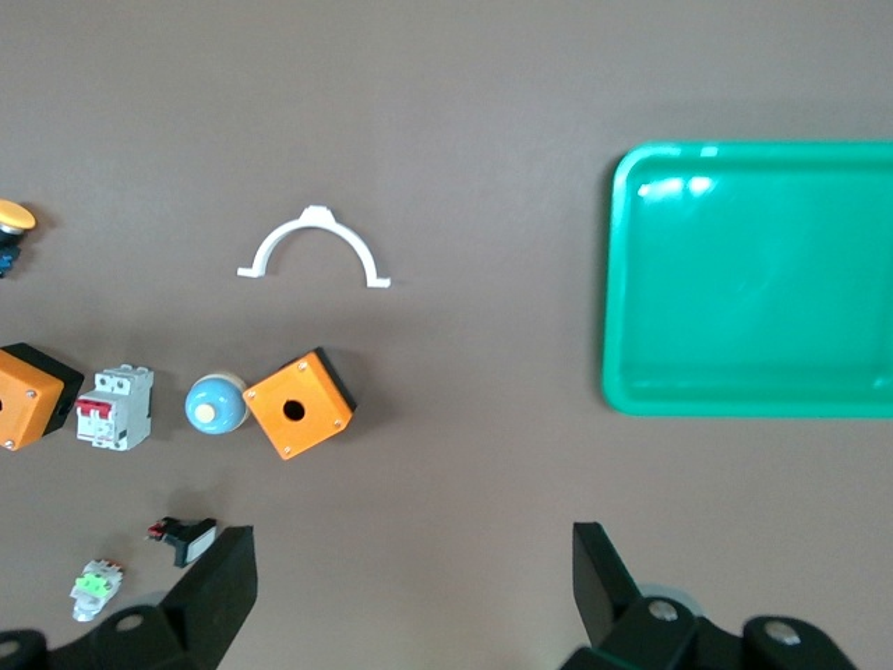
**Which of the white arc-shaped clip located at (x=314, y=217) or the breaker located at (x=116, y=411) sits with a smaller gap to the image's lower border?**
the breaker

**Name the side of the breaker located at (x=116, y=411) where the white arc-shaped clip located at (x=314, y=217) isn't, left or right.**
left

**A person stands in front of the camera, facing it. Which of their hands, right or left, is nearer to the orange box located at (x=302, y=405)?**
right

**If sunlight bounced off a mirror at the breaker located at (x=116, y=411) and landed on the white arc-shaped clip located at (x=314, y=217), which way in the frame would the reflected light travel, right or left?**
right

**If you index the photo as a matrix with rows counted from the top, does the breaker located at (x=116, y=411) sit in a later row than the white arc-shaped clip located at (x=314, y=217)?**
yes

